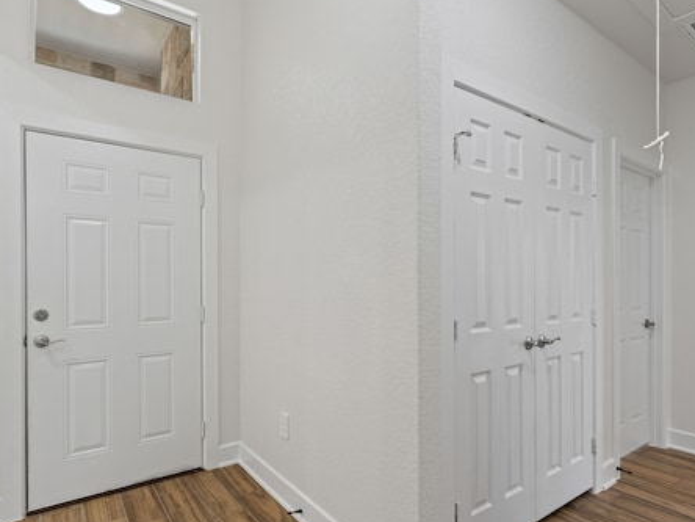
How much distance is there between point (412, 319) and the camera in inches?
59.8

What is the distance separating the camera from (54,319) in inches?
94.5

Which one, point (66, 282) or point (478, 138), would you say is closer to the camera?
point (478, 138)

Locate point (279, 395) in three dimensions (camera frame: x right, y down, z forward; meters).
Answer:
(-0.37, 0.77, 2.40)

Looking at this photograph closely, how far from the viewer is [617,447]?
2496mm

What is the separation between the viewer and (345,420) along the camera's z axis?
6.07 feet

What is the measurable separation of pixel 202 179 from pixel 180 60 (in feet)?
2.46

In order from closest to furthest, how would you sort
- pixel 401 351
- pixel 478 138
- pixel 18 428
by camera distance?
1. pixel 401 351
2. pixel 478 138
3. pixel 18 428

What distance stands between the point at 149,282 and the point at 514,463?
89.3 inches

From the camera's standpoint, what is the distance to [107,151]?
2567 mm

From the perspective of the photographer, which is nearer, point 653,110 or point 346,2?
point 346,2

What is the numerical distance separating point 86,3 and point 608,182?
10.5 feet

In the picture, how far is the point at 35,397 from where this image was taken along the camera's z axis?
2326mm

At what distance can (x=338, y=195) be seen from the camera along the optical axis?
1939 millimetres

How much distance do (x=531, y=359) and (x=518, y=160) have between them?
99 centimetres

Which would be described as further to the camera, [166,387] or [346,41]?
[166,387]

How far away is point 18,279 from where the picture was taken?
2309mm

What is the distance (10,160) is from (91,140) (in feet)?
1.25

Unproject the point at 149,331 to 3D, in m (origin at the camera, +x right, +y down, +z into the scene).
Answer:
(-1.17, 0.43, 2.64)

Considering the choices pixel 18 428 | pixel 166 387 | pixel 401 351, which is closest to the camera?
pixel 401 351

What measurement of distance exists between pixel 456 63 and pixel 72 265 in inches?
87.5

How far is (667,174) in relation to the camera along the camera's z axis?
3095mm

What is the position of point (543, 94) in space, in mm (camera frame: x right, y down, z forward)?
(1040, -865, 2179)
